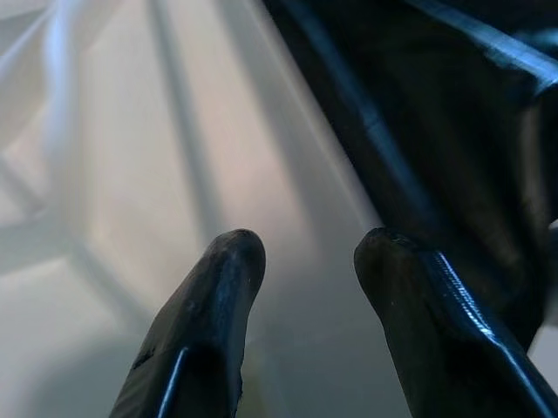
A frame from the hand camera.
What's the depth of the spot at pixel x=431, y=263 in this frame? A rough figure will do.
Approx. 7 cm
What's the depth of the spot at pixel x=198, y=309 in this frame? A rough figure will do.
Approx. 6 cm
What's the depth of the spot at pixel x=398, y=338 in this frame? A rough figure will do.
Approx. 8 cm
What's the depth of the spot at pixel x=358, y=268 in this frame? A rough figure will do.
Approx. 10 cm
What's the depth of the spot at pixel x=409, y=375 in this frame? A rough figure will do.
Approx. 7 cm
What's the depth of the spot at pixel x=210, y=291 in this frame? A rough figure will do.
Approx. 7 cm
